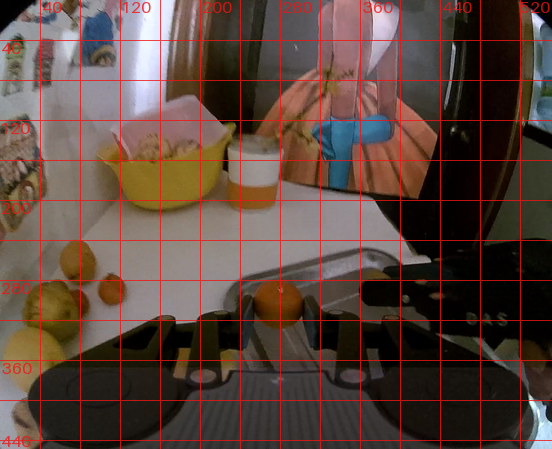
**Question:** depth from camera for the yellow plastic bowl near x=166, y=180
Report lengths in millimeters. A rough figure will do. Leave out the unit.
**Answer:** 303

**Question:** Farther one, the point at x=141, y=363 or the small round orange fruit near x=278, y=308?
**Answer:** small round orange fruit near x=278, y=308

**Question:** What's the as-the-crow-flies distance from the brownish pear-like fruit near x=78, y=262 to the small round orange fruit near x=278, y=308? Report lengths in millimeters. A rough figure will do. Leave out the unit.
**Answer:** 213

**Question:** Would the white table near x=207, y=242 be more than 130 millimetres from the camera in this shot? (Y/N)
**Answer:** Y

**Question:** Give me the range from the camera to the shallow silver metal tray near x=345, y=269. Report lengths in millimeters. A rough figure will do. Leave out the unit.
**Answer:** 282

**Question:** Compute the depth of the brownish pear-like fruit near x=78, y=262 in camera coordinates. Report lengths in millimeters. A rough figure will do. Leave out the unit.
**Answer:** 199

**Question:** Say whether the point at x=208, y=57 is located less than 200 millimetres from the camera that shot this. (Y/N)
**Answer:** N

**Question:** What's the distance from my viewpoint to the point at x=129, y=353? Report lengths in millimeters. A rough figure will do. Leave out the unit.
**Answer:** 64

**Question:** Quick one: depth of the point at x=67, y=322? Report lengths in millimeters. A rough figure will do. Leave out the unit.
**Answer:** 143

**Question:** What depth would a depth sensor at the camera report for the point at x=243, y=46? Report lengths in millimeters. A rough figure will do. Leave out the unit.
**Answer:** 522

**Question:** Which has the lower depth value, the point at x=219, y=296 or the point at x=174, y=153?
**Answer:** point at x=219, y=296

